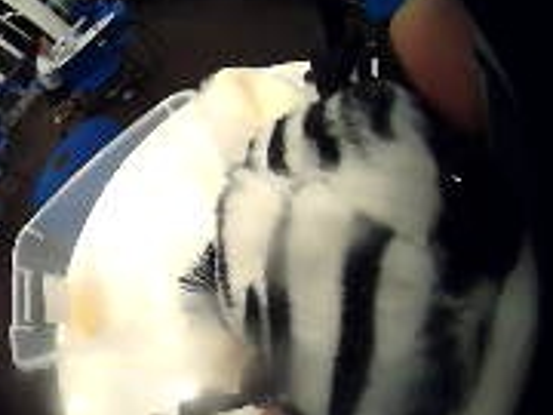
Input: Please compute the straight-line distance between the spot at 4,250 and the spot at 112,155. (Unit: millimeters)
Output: ~3056 mm.
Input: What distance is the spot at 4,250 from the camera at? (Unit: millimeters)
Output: ~1462 mm.
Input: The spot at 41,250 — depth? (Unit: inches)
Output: ~11.9 in.
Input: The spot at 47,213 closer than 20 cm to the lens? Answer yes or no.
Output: No.
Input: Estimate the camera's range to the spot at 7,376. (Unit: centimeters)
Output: ~78.6 cm.
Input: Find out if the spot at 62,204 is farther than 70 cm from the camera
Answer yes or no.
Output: No.
